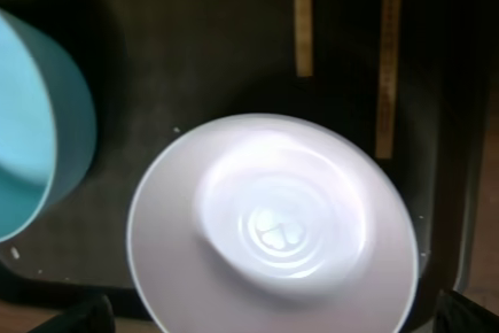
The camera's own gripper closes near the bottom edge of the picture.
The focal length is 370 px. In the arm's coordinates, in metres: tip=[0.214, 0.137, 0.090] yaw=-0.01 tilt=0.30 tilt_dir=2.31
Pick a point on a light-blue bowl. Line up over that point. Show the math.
Light-blue bowl: pixel (0, 119)
Spot straight below the gripper: (306, 221)
Gap right in the image ≈ -0.177 m
Gap up in the image ≈ 0.047 m
Image right, in the arm's axes = (cos(yaw), sin(yaw)) = (cos(-0.01), sin(-0.01)) = (1.000, -0.010)
Image up, in the arm's axes = (-sin(yaw), cos(yaw)) = (0.010, 1.000)
Move = gap right × image right + gap up × image up = -0.177 × (1.000, -0.010) + 0.047 × (0.010, 1.000) = (-0.177, 0.049) m
New position = tip + move = (0.214, 0.137) + (-0.177, 0.049) = (0.037, 0.186) m
Length of the move = √((-0.177)² + 0.049²) = 0.184 m
Already lined up (within 0.02 m)? 0.184 ≥ 0.02, so no
